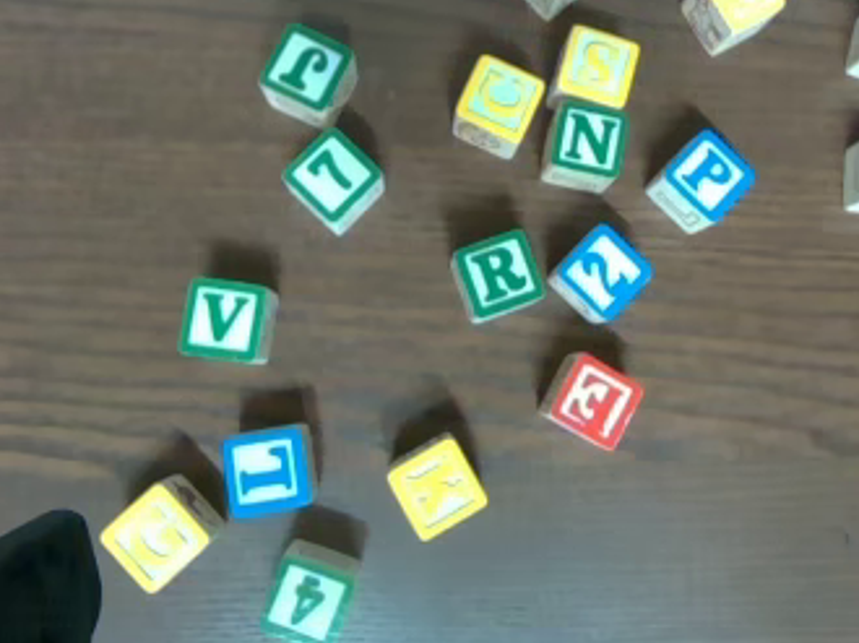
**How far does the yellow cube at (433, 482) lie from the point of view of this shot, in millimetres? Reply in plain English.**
The depth is 330 mm.

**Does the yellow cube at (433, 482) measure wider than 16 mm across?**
yes

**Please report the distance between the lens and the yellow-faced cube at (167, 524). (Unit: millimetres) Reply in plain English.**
Maybe 318 mm.

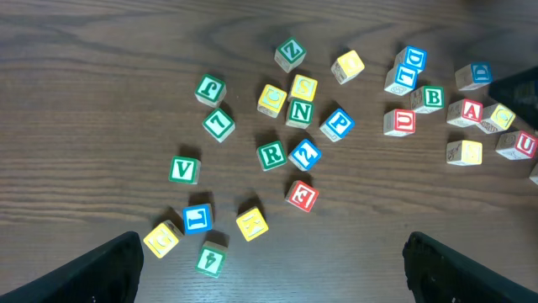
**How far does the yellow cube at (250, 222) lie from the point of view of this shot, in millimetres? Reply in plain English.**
The depth is 330 mm.

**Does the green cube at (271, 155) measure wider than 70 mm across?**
no

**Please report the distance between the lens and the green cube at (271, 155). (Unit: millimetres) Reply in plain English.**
Maybe 343 mm.

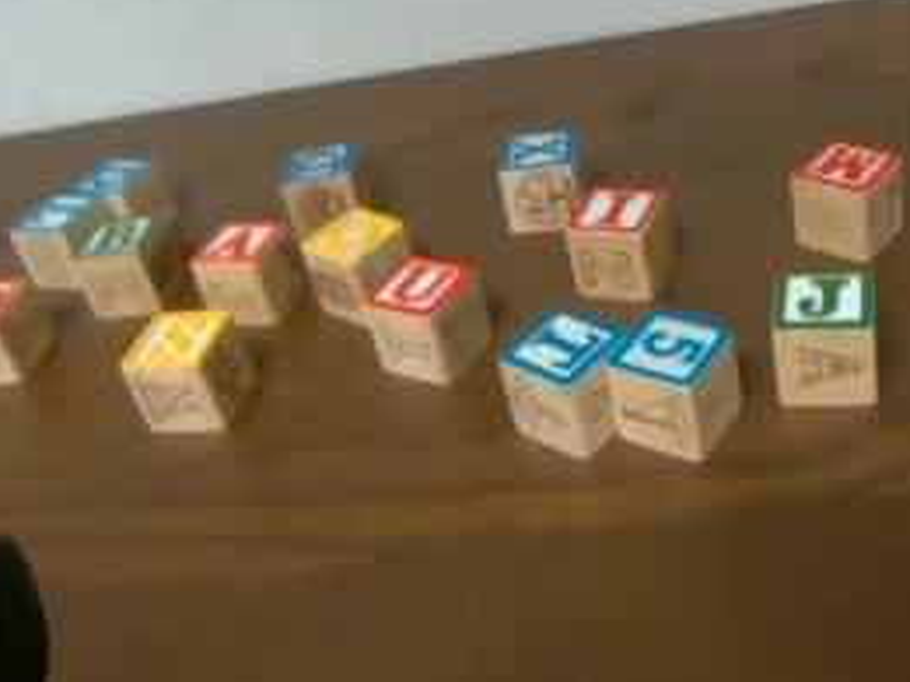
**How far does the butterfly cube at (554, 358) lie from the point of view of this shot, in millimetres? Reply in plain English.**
The depth is 344 mm.

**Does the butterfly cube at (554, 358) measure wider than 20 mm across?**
yes

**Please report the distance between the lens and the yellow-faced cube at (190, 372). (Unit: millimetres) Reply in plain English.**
Maybe 374 mm.

